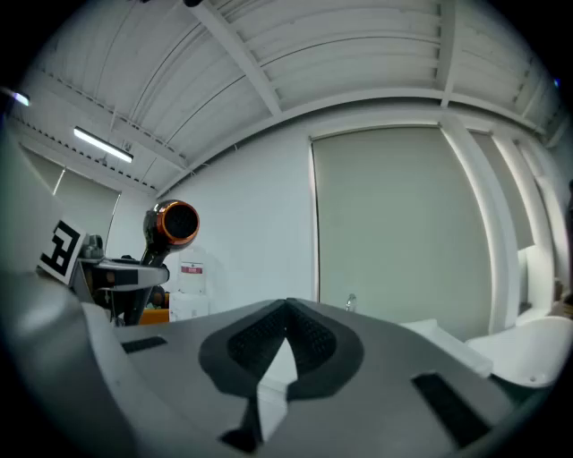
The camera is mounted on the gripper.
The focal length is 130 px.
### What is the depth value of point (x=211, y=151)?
I'd estimate 1616 mm.

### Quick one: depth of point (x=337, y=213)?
Close to 1009 mm.

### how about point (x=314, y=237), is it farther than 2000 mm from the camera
No

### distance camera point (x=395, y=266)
About 749 mm.

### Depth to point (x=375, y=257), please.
That's 821 mm.

